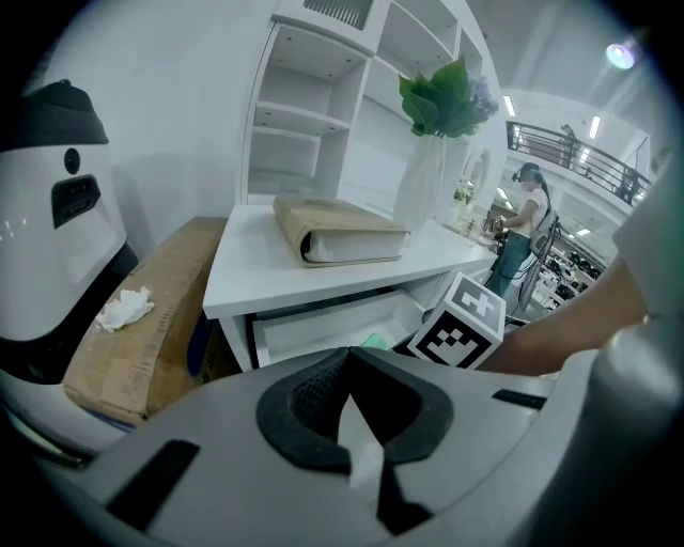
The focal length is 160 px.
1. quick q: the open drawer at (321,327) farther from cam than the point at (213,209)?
nope
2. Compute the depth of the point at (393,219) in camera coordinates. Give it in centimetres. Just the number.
29.5
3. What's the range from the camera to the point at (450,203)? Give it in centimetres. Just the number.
79.2
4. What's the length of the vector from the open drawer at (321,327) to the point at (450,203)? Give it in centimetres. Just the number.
96.7
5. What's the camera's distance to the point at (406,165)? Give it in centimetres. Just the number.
78.5
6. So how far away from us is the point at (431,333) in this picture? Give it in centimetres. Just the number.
13.2
